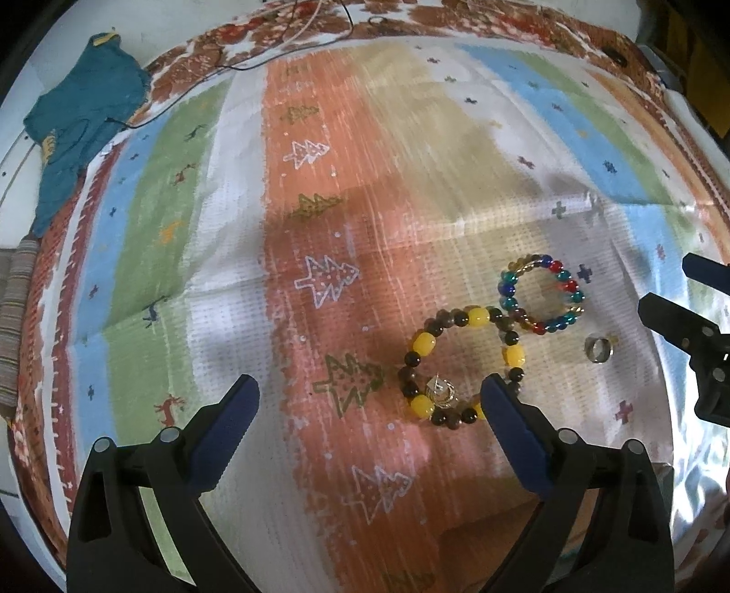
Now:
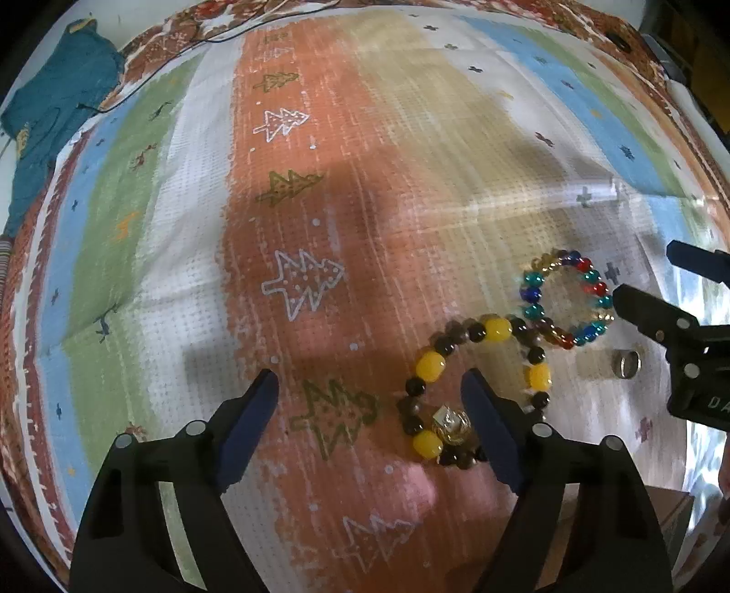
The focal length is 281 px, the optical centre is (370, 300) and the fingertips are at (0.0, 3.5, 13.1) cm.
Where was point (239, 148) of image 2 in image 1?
[271, 172]
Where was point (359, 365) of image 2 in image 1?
[369, 342]
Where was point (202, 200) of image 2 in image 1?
[242, 215]
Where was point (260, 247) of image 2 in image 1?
[294, 253]
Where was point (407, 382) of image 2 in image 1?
[405, 356]
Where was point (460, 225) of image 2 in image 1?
[450, 237]
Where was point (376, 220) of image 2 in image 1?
[384, 234]
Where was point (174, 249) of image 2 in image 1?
[221, 253]
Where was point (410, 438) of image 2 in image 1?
[408, 400]
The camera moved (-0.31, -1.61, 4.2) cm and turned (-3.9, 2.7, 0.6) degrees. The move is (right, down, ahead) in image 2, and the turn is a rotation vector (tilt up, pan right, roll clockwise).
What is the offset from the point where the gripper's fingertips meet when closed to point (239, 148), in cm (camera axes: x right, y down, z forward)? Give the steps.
In image 1: (271, 172)
Lens distortion: too large to triangulate
Depth by eye ≈ 16.5 cm
Right of the camera ≈ -9.4 cm
Down from the camera ≈ -11.0 cm
From the fingertips = (right, down, depth) - fingertips = (-9.4, -11.0, 16.5) - (0.0, 3.5, 13.1) = (-9.4, -14.5, 3.4) cm
Between the fingers? no
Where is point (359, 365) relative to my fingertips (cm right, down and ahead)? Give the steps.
In image 1: (369, 342)
Lens distortion: small
Corrected for the turn = (369, 342) rotated by (3.9, -2.7, -0.6) degrees = (356, 323)
Parallax in y = 323 - 365 = -42 px
Pixels from centre = 323 - 300 = 23 px
Depth = (focal length * move down - pixels from centre * move ahead) / parallax = (281 * (-1.61) - 23 * 4.2) / (-42) = (-452.41 - 96.6) / (-42) = -549.01 / (-42) = 13.1 cm
Right of the camera = (x - centre x) * depth / focal length = (359 - 370) * 13.1 / 281 = -0.5 cm
Down from the camera = (y - centre y) * depth / focal length = (365 - 300) * 13.1 / 281 = 3.0 cm
From the fingertips = (right, down, depth) - fingertips = (-0.5, 3.0, 13.1) - (0.0, 3.5, 13.1) = (-0.5, -0.5, 0.0) cm
Between the fingers? yes
